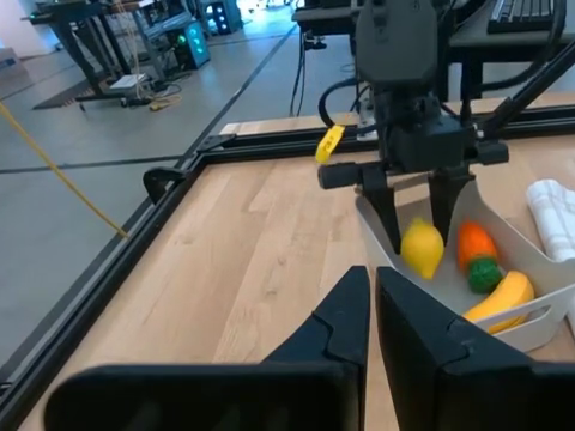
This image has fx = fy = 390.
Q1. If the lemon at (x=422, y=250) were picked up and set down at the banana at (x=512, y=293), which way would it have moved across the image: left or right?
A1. Right

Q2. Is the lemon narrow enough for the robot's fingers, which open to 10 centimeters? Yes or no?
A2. Yes

